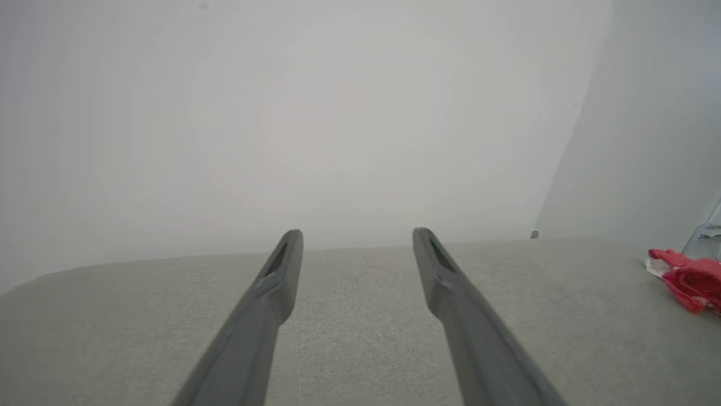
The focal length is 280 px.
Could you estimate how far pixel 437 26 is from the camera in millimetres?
484

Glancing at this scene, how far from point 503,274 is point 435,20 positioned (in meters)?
0.437

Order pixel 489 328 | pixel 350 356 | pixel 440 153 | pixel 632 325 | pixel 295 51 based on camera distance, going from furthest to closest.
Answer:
pixel 440 153 → pixel 295 51 → pixel 632 325 → pixel 350 356 → pixel 489 328

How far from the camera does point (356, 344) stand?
0.873ft

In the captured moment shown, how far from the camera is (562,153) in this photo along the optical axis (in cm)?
68.1

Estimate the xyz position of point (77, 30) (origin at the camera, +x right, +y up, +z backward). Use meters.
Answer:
(-0.383, 0.220, -0.347)

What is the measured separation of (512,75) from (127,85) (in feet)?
2.253

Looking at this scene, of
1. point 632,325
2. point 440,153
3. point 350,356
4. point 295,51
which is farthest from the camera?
point 440,153

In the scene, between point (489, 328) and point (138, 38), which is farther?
point (138, 38)

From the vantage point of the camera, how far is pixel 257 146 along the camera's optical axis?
1.580 ft

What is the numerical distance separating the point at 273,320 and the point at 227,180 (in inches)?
18.33

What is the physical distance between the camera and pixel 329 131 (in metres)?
0.506

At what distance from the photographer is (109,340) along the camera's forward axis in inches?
10.02

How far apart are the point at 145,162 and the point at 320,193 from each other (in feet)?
0.974

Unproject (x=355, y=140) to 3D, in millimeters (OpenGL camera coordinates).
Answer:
(-9, 101, -525)

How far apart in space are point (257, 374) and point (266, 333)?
10 mm

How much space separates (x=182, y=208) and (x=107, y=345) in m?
0.272

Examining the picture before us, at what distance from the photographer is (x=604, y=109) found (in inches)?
26.12

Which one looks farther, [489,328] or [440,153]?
[440,153]

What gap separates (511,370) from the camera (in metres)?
0.055

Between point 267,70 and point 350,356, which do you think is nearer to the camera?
point 350,356

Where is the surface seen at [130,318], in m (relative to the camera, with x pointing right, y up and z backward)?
(-0.245, -0.134, -0.282)

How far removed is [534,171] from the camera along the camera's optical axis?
677mm
